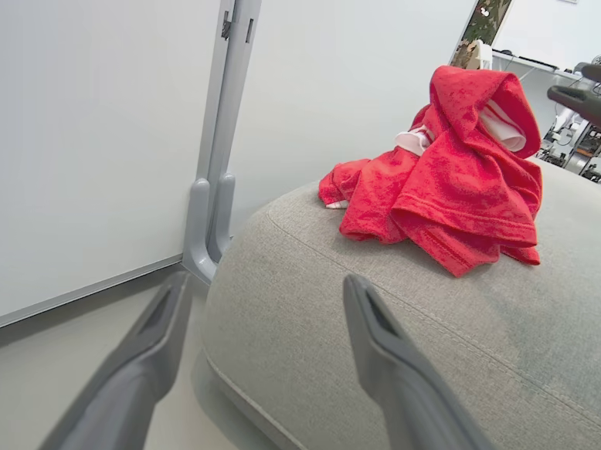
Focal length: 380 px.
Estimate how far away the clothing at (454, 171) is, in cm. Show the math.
Actual span ≈ 20.0 cm
Edges: (335, 167), (540, 174)
Apparent span = √((540 − 335)² + (174 − 167)²) = 205 px
Distance = focal length × actual span / apparent span = 380 × 20.0 / 205 = 37.1 cm
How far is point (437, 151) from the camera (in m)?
0.349
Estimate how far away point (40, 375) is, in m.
0.547
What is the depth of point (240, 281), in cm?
42.9
